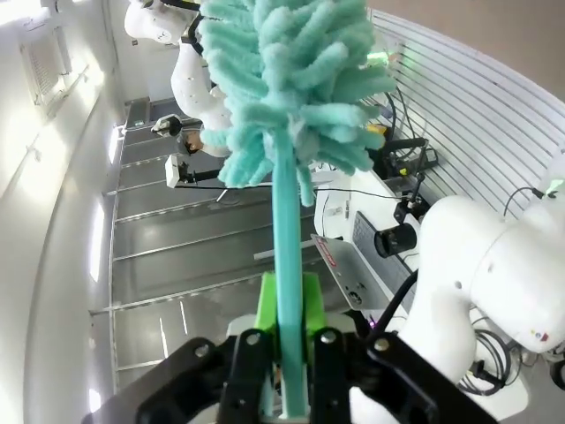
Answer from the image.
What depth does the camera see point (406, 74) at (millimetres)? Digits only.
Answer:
865
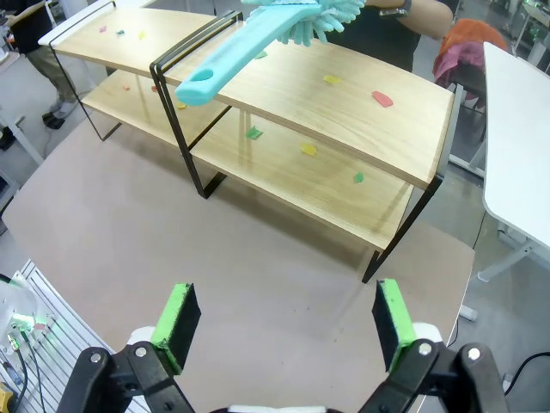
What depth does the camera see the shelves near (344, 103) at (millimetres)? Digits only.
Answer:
369
